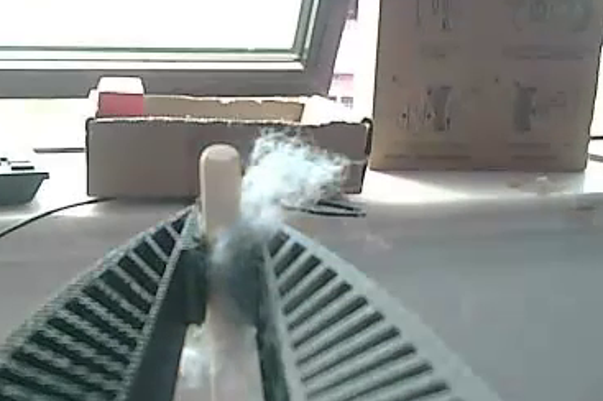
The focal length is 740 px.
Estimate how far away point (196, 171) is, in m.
0.459
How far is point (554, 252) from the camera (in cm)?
55.1
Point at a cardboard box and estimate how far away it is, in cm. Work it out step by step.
Pixel: (482, 23)
Endpoints: (365, 48), (598, 57)
Apparent size = √((598 - 365)² + (57 - 48)²) = 233 px
True size ≈ 17.6 cm
Depth = focal length · true size / apparent size = 740 · 17.6 / 233 = 55.9 cm
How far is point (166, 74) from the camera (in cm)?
81.5
